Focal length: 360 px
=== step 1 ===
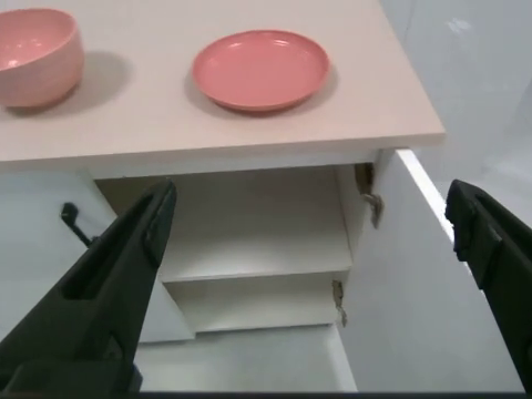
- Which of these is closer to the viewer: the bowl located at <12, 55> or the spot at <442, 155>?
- The bowl located at <12, 55>
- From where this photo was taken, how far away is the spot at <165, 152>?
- 383 millimetres
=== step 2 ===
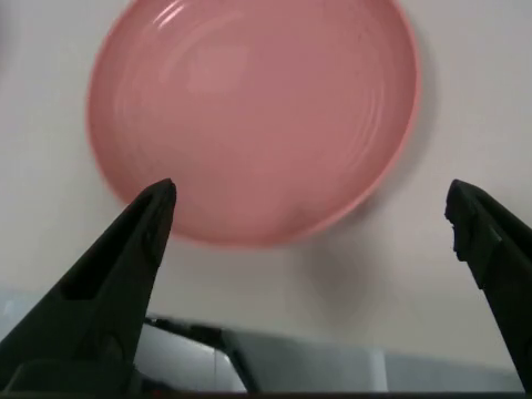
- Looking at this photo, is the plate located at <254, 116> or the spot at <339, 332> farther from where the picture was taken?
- The plate located at <254, 116>
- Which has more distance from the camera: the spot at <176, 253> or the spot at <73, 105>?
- The spot at <73, 105>
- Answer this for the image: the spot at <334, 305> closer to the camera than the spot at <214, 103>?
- Yep
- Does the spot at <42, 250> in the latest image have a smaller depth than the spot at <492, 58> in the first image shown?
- Yep
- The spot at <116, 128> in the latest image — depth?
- 203 millimetres
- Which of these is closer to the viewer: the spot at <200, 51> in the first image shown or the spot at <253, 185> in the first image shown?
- The spot at <200, 51> in the first image shown
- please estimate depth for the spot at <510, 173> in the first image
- 1319 millimetres
